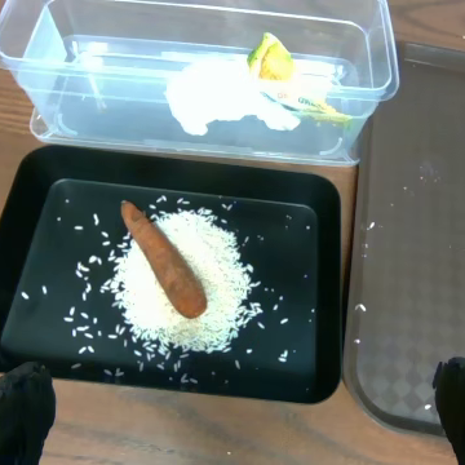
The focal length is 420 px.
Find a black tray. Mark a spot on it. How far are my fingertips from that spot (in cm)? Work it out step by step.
Where the fingertips would meet: at (237, 381), depth ≈ 9.5 cm
Black tray: at (74, 185), depth ≈ 38.6 cm
Ahead = object depth − fingertip depth = 38.6 − 9.5 = 29.1 cm
Right of the fingertips ≈ -15.4 cm
Down from the fingertips ≈ -7.8 cm
Straight-line distance = √(ahead² + right² + down²) = √(29.1² + (-15.4)² + (-7.8)²) = 33.8 cm
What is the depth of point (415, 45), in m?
0.487
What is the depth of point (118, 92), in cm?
35.1
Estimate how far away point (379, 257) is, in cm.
37.7
